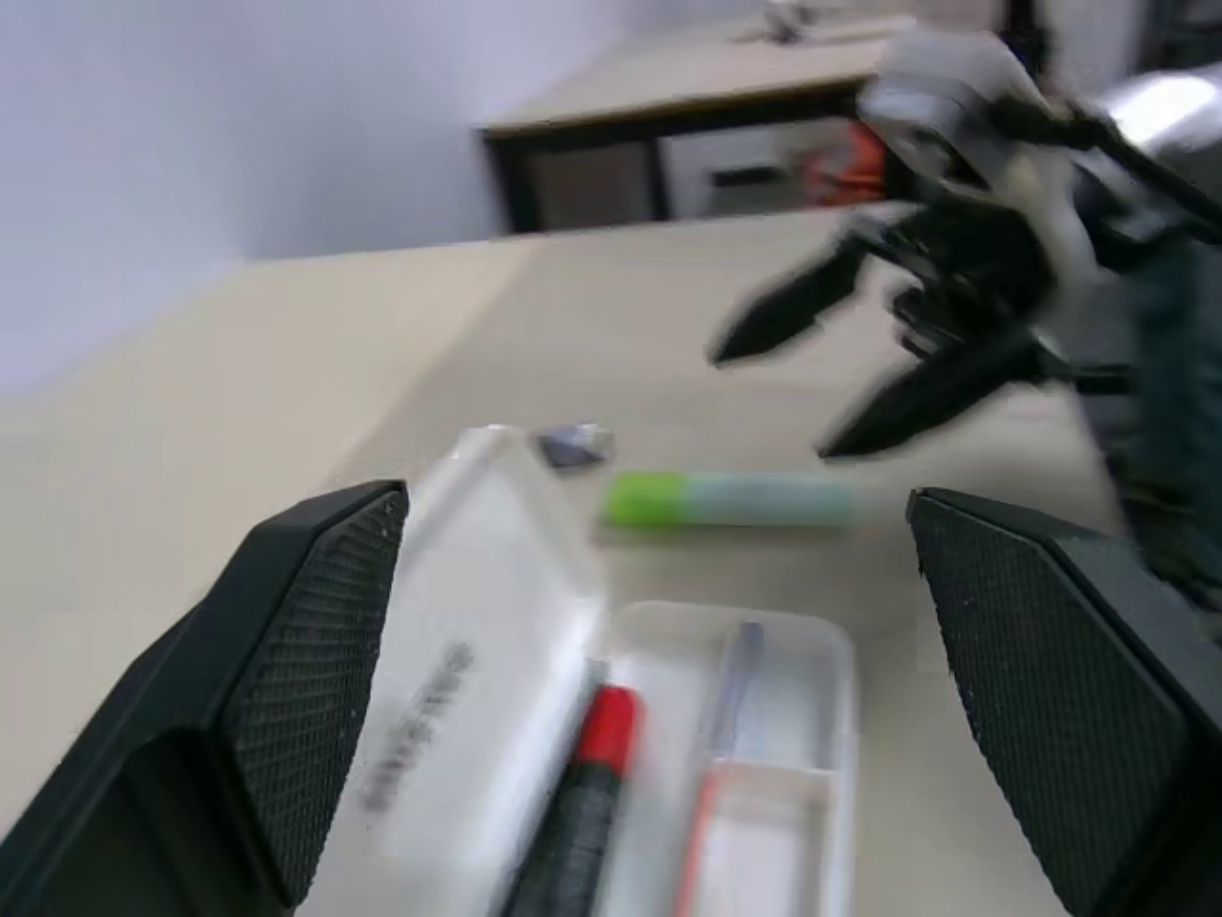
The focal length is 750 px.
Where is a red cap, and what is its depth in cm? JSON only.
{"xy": [608, 730], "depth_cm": 23.9}
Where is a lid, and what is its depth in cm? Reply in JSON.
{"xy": [499, 730], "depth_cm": 22.9}
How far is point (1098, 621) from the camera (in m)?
0.065
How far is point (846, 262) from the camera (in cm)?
29.4
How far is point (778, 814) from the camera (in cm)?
21.1
